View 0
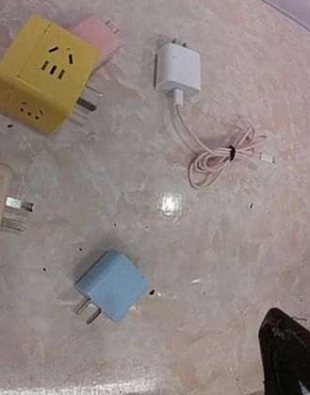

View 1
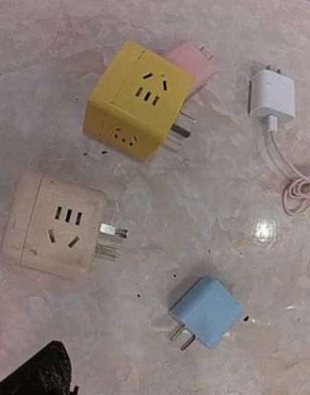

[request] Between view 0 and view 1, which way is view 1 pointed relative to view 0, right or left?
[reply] Left.
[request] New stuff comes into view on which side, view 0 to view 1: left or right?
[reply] Left.
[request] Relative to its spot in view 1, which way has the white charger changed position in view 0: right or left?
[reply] Left.
